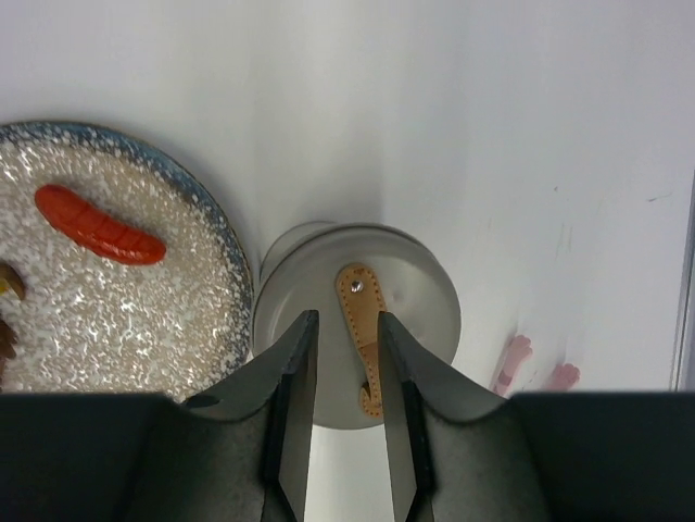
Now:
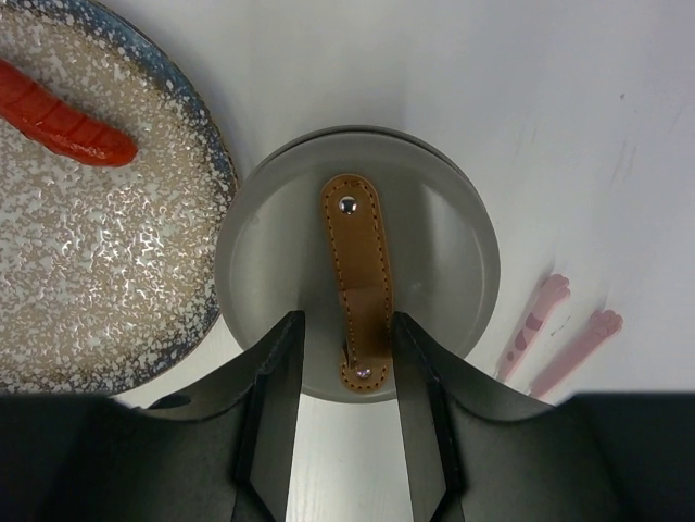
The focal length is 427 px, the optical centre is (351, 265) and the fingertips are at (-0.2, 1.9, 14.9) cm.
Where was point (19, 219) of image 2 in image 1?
[62, 311]
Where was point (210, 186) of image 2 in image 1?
[226, 277]
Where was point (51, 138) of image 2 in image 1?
[100, 245]
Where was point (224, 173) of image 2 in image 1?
[238, 266]
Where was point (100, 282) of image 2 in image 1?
[128, 363]
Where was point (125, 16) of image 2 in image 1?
[162, 149]
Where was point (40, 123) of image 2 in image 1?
[93, 234]
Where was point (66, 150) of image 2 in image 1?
[110, 254]
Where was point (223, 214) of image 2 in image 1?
[237, 300]
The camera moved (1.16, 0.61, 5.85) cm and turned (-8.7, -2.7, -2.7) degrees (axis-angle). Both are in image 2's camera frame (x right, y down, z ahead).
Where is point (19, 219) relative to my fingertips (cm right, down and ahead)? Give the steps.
In image 1: (62, 311)
Lens distortion: small
Corrected for the turn = (62, 311) rotated by (8.7, 2.7, 2.7) degrees = (91, 233)
Disparity in x = 91 − 19 = 72 px
Pixels from centre = 91 − 351 = -260 px
Depth = (focal length × move right − pixels from centre × move ahead) / disparity = (427 × 1.16 − (-260) × 5.85) / 72 = (495.32 − (-1521)) / 72 = 2016.32 / 72 = 28.0 cm
Right of the camera ≈ -22.2 cm
Down from the camera ≈ -3.1 cm
Offset = (right, down, depth) − fingertips = (-22.2, -3.1, 28.0) − (-0.2, 1.9, 14.9) = (-22.0, -5.0, 13.1) cm
Is that point where the fingertips would close? no
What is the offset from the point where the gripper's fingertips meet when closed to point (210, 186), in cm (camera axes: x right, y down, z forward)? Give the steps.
In image 1: (226, 277)
Lens distortion: small
Corrected for the turn = (226, 277) rotated by (8.7, 2.7, 2.7) degrees = (248, 207)
Disparity in x = 248 − 210 = 38 px
Pixels from centre = 248 − 351 = -103 px
Depth = (focal length × move right − pixels from centre × move ahead) / disparity = (427 × 1.16 − (-103) × 5.85) / 38 = (495.32 − (-602.55)) / 38 = 1097.87 / 38 = 28.9 cm
Right of the camera ≈ -9.7 cm
Down from the camera ≈ -5.4 cm
Offset = (right, down, depth) − fingertips = (-9.7, -5.4, 28.9) − (-0.2, 1.9, 14.9) = (-9.5, -7.3, 14.0) cm
Is that point where the fingertips would close? no
